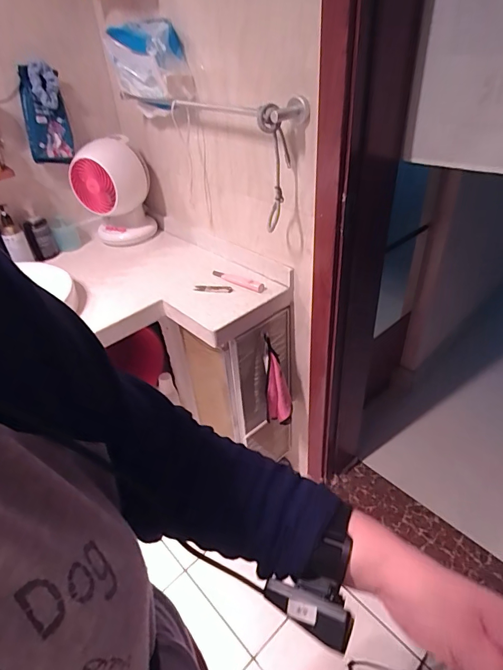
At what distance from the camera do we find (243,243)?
108.8 cm

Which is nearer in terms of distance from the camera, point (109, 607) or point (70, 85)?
point (109, 607)

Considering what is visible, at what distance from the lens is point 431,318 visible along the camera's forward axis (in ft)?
5.186

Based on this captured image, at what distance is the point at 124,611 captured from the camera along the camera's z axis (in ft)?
0.714

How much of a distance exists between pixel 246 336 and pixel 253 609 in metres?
0.747

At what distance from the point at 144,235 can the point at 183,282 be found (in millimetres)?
277

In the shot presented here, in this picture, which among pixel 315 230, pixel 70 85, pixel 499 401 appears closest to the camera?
pixel 315 230

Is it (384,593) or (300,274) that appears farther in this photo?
(300,274)

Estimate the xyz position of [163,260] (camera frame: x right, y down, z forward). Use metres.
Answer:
(-0.246, -0.207, 1.154)

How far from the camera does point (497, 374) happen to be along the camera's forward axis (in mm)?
1728

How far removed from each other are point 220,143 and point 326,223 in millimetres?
329

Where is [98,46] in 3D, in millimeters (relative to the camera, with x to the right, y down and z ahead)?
(-387, -730, 1048)

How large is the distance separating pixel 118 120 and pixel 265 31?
0.555 metres

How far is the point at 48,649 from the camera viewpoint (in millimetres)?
189

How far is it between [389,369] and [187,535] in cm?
147.5

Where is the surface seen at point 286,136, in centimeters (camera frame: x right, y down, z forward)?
(6.8, -38.8, 81.1)

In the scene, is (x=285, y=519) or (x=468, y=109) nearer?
(x=285, y=519)

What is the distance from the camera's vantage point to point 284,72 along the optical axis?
0.769 metres

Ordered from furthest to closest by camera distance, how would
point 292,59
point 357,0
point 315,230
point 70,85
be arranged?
point 70,85 > point 315,230 > point 292,59 > point 357,0

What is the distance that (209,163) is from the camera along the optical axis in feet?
3.410

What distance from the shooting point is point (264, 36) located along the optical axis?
30.84 inches

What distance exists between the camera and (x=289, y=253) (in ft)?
3.210

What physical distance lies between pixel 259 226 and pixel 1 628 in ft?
3.068
